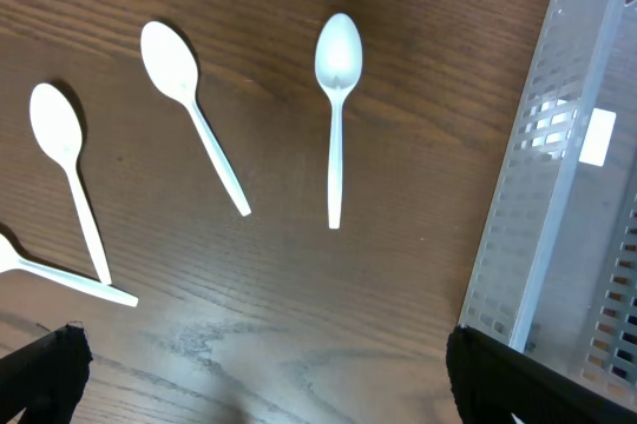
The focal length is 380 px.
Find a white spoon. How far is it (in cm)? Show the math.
Location: (54, 123)
Edges: (42, 84), (108, 284)
Apparent size = sqrt((108 - 42)**2 + (284 - 84)**2) = 211 px
Real size ~ 17.0 cm
Distance = focal length * real size / apparent size = 380 * 17.0 / 211 = 30.6 cm
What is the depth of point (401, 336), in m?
0.320
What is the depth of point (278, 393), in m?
0.323
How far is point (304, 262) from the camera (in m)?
0.318
